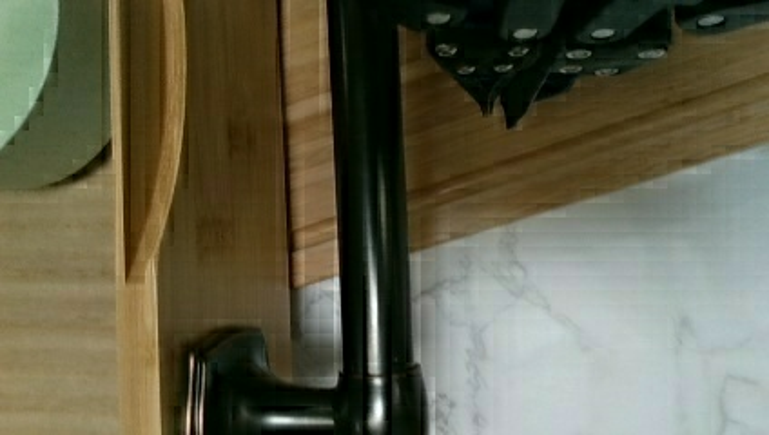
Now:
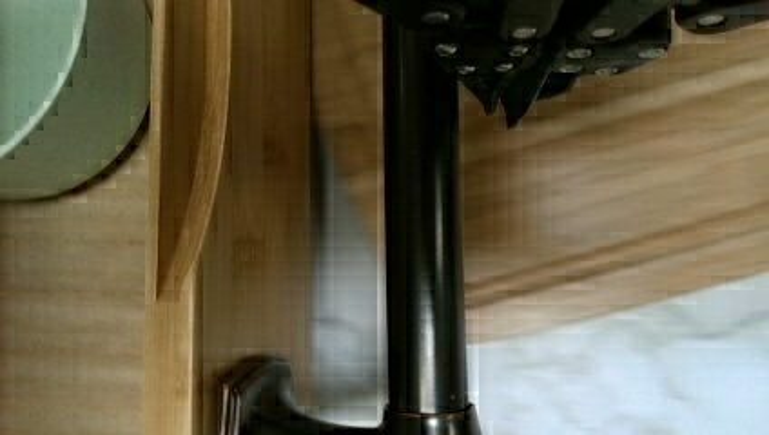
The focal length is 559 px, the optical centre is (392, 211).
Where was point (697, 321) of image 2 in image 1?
hidden
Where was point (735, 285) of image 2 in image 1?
[420, 257]
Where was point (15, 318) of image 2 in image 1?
out of view
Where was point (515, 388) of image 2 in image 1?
hidden
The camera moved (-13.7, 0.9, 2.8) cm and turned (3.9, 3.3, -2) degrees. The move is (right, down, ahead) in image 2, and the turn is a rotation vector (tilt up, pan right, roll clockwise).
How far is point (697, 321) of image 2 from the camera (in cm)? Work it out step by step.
Same point in image 1: hidden, so can't triangulate
Depth by eye: about 22.0 cm
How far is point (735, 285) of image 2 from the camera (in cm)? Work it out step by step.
Same point in image 1: (420, 257)
Lens distortion: small
With the camera's turn undone = (420, 257) rotated by (-3.9, -3.3, 2) degrees = (386, 296)
Disparity in x = 386 - 735 = -349 px
Pixels from centre = 386 - 392 = -6 px
Depth = (focal length * move right - pixels from centre * move ahead) / disparity = (559 * (-13.7) - (-6) * 2.8) / (-349) = (-7658.3 - (-16.8)) / (-349) = -7641.5 / (-349) = 21.9 cm
